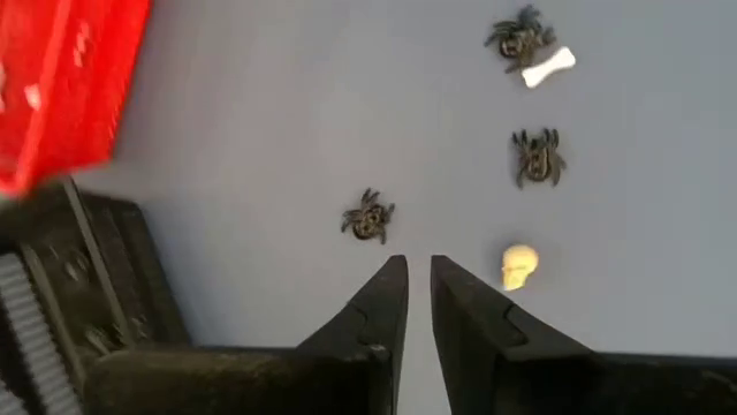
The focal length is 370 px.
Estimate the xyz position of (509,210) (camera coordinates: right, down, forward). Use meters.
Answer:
(0.073, 0.000, 0.198)

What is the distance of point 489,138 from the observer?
0.196 metres

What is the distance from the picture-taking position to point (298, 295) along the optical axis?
21.8cm

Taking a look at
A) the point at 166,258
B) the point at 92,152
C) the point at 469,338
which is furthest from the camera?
the point at 166,258

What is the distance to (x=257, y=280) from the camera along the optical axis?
22.1 cm

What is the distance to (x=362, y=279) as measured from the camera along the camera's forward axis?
0.212 metres

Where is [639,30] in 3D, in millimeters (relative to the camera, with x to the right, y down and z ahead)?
(132, -89, 181)

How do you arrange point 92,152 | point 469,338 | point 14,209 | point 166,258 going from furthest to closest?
point 166,258, point 92,152, point 14,209, point 469,338

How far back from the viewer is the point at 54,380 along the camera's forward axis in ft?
0.748

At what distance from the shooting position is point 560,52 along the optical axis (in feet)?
0.603

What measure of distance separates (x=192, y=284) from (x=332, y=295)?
0.087 metres

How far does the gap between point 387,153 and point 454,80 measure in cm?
5.2

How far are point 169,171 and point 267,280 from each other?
88 mm

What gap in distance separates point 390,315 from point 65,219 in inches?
9.07

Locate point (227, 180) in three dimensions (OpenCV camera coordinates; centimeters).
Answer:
(-8.4, -1.8, 21.7)

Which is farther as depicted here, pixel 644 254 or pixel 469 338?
pixel 644 254

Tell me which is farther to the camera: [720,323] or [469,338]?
[720,323]

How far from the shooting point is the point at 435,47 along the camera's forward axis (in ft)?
0.640

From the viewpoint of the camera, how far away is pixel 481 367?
0.206 ft

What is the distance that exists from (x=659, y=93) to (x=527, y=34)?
0.071 meters

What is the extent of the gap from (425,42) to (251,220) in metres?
0.138

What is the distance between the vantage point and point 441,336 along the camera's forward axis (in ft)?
0.290
